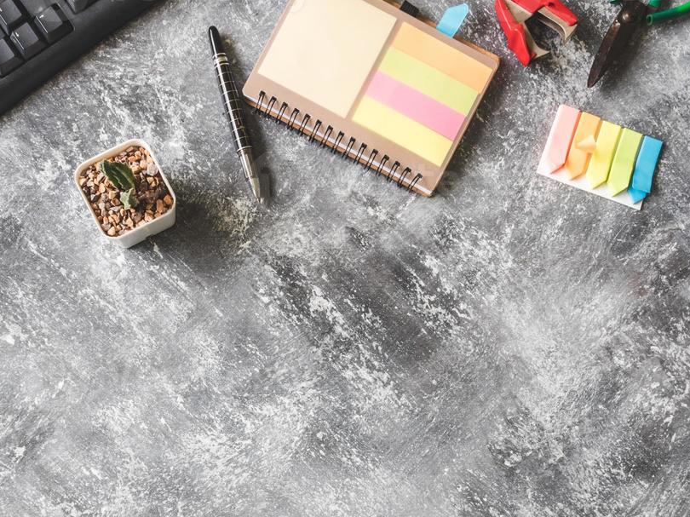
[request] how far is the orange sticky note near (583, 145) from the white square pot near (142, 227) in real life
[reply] About 12.2 in.
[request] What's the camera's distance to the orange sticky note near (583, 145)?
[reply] About 27.1 in.
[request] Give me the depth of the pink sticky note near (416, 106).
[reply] About 26.9 in.
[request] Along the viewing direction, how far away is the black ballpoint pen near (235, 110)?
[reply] About 27.0 in.
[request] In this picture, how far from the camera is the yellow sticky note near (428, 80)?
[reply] About 26.9 in.
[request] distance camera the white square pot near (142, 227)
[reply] About 25.5 in.
